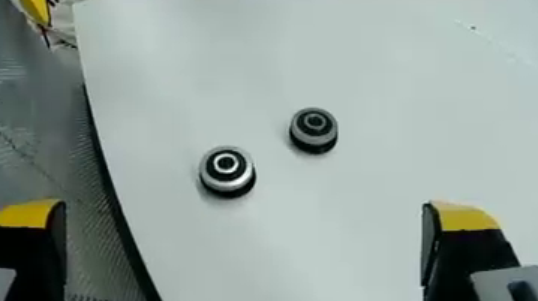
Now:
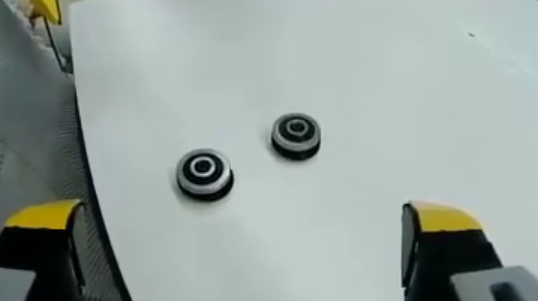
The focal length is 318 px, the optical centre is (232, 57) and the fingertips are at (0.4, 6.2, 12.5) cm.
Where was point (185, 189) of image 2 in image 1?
[208, 186]
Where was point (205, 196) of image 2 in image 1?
[229, 192]
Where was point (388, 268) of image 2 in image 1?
[406, 267]
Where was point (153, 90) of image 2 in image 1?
[166, 89]
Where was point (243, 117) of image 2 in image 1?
[256, 114]
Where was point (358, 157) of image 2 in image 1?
[373, 151]
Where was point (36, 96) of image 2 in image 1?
[48, 99]
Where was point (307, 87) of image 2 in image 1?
[319, 82]
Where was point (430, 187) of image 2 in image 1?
[445, 183]
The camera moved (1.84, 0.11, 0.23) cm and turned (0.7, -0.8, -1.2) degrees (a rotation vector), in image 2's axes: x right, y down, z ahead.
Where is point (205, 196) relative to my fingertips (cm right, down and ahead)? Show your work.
Match in image 1: (229, 192)
Lens distortion: small
With the camera's turn undone = (229, 192) rotated by (-0.7, 0.8, 1.2) degrees = (231, 197)
Shift in x = 231 - 205 = 26 px
Pixels from centre = 231 - 232 = -1 px
Depth = (focal length * move right - pixels from centre * move ahead) / shift = (318 * 1.84 - (-1) * 0.23) / 26 = (585.12 - (-0.23)) / 26 = 585.35 / 26 = 22.5 cm
Right of the camera: about -2.0 cm
Down from the camera: about 10.5 cm
Offset = (right, down, depth) - fingertips = (-2.0, 10.5, 22.5) - (0.4, 6.2, 12.5) = (-2.4, 4.3, 10.0) cm
Between the fingers? no
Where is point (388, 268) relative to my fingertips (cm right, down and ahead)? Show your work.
Match in image 1: (406, 267)
Lens distortion: too large to triangulate
Depth: about 16.3 cm
Right of the camera: about 10.7 cm
Down from the camera: about 14.5 cm
Offset = (right, down, depth) - fingertips = (10.7, 14.5, 16.3) - (0.4, 6.2, 12.5) = (10.3, 8.3, 3.8) cm
Between the fingers? no
